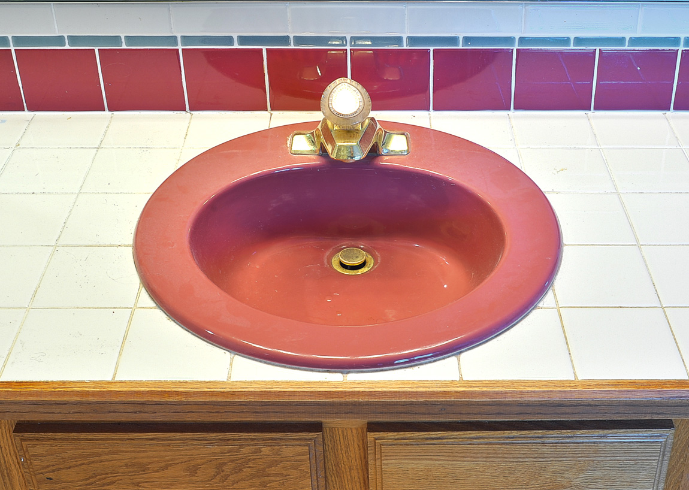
**How far off is the faucet near (348, 127) from whoever took this picture?**
139 cm.

**How long is the red tile near (60, 79), as best you can tell?**
12 cm.

**Which is the more distant of the red tile near (60, 79) and the white square tile near (522, 351)?**
The red tile.

**How far does the sink basin extend at its longest?**
52 cm.

**How much length does the faucet near (348, 127) have?**
14 cm.

**i need the depth for the sink basin**
151 cm.

